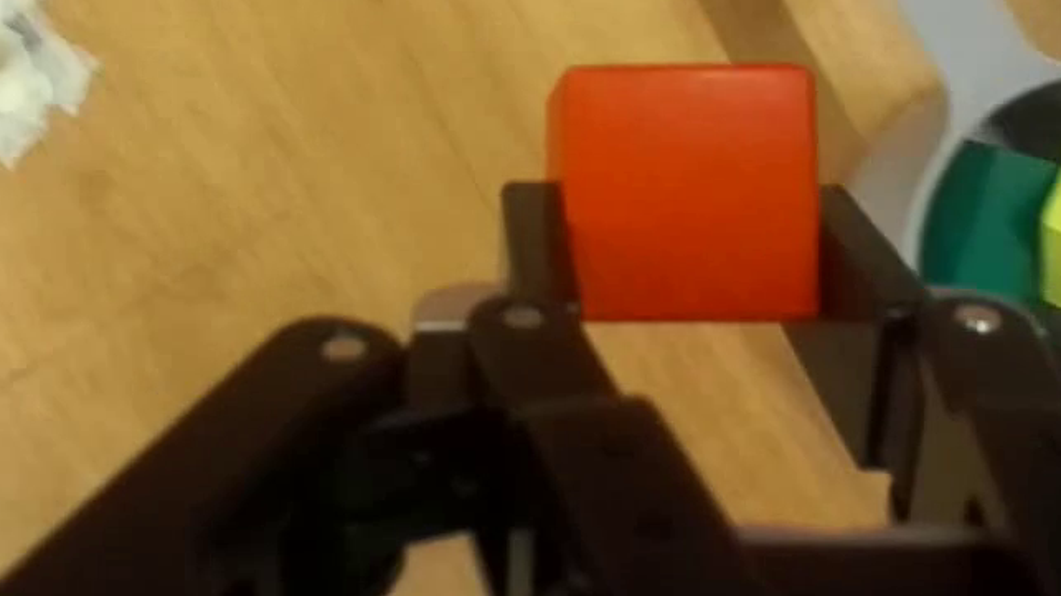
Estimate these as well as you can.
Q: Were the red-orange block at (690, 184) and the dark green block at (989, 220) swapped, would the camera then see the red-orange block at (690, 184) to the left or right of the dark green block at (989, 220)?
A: right
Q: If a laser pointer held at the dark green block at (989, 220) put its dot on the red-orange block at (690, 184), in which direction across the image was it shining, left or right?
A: left
